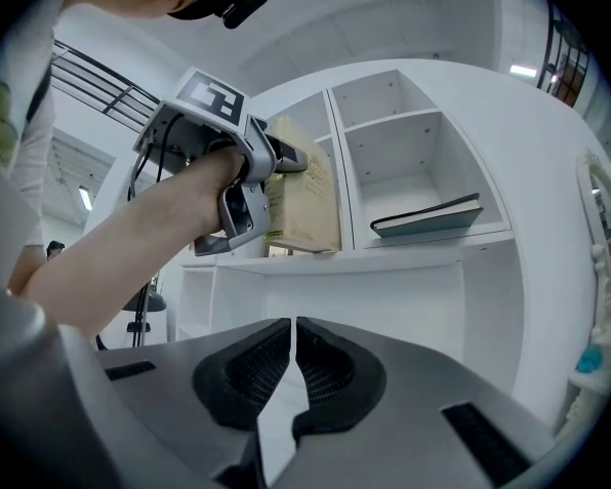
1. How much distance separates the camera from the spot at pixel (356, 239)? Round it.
27 cm
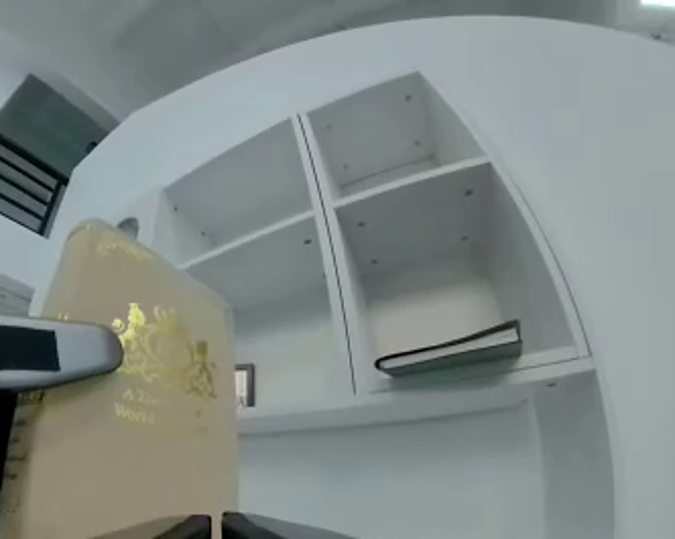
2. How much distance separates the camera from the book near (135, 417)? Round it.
13 cm
